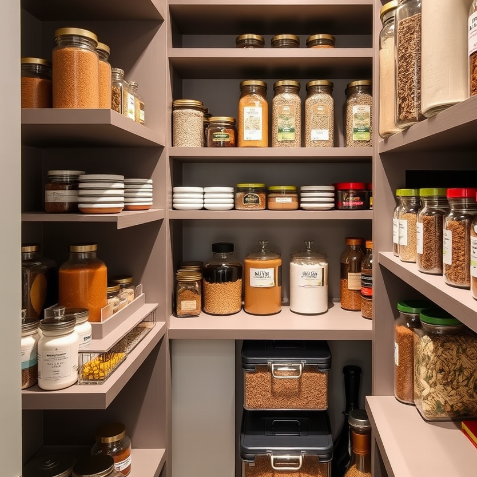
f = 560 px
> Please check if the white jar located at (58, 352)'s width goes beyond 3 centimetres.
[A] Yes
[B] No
A
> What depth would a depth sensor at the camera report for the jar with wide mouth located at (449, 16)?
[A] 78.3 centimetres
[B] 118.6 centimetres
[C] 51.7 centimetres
A
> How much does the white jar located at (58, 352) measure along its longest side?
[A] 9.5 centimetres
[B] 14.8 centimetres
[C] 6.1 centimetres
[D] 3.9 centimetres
B
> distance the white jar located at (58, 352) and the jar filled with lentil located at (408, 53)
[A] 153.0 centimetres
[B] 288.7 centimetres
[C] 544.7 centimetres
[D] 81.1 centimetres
D
